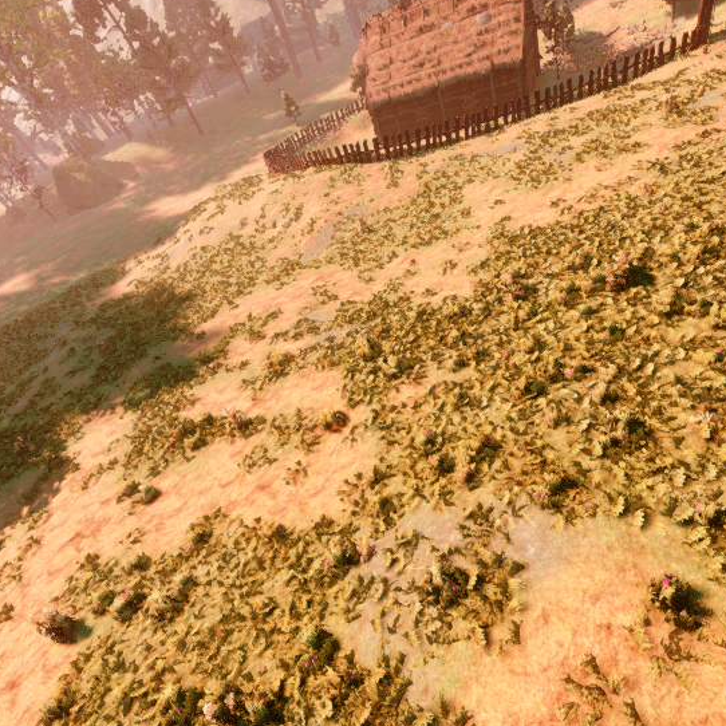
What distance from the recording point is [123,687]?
7240 mm

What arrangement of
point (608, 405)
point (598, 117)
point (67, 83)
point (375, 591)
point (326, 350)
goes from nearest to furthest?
1. point (375, 591)
2. point (608, 405)
3. point (326, 350)
4. point (598, 117)
5. point (67, 83)

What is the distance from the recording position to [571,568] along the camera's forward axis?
5.30 meters

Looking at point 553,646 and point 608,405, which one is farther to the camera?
point 608,405

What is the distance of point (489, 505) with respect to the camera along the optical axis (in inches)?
273

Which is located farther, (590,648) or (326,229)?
(326,229)

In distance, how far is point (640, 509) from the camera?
5.50m

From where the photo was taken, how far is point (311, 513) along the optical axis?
30.0ft

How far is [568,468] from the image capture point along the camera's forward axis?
6.62 meters

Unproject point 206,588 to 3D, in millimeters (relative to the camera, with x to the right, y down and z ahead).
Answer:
(-3117, 4553, 8509)

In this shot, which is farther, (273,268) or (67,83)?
(67,83)

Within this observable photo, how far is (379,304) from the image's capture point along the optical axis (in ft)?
53.2

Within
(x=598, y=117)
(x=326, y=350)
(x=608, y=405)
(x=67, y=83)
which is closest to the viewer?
(x=608, y=405)

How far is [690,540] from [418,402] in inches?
236

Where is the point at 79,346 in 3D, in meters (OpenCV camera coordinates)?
(-14.87, -0.81, 23.36)

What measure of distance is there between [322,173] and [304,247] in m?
7.45

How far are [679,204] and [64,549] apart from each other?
20.2m

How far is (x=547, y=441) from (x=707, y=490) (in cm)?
233

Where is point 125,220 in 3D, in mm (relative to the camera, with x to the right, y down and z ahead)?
(-23164, -13842, 43954)

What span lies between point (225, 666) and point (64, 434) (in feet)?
45.3

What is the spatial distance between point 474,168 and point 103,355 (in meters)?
21.2

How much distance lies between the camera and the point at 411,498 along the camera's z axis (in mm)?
8054

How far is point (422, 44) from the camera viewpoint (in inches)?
1341
